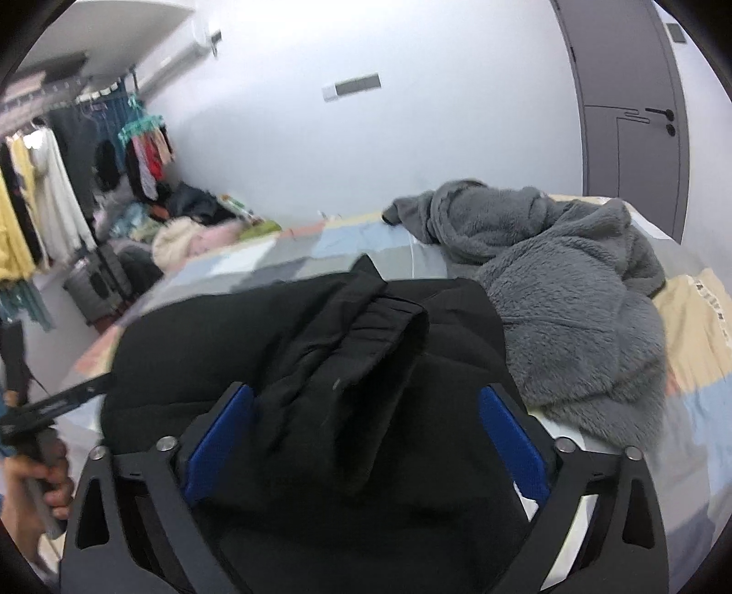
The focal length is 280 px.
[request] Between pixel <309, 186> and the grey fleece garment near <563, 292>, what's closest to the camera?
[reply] grey fleece garment near <563, 292>
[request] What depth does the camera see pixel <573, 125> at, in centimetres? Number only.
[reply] 108.1
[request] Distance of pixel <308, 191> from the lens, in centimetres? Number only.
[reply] 168.5
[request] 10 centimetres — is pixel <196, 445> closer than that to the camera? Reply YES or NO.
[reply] YES
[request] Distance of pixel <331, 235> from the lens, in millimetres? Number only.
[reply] 746
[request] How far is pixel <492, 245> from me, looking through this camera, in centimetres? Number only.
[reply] 42.2
